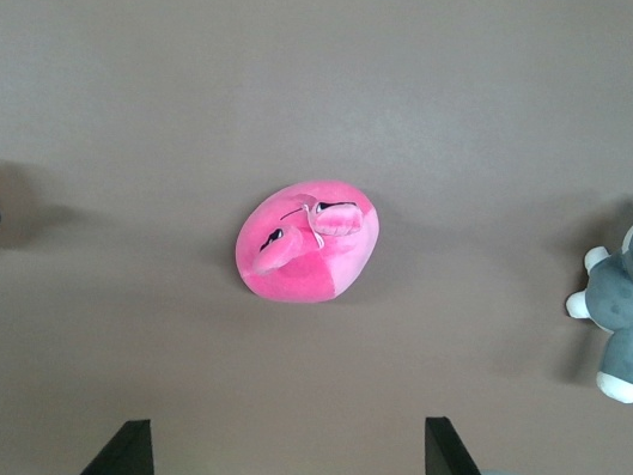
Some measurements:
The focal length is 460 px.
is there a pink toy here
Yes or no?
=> Yes.
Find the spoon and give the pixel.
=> I don't see the spoon anywhere in the frame.
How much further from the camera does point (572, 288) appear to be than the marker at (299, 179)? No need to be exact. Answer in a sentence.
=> I can't tell, because I don't see any marker.
